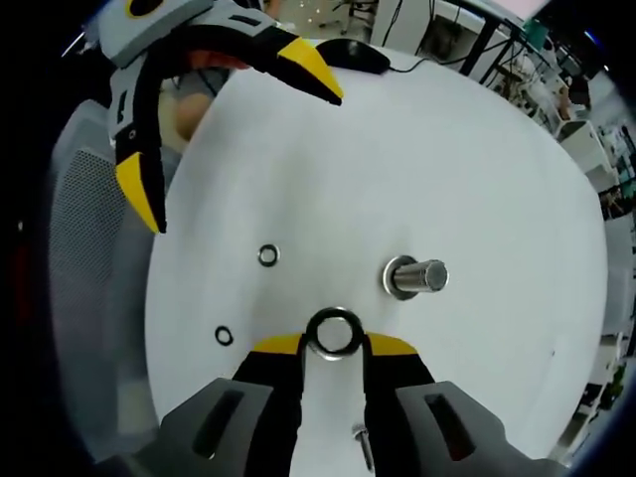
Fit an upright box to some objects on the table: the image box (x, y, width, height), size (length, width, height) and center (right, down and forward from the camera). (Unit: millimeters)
1. metal screw: [382, 255, 67, 46]; [33, 25, 67]; [62, 27, 135] mm

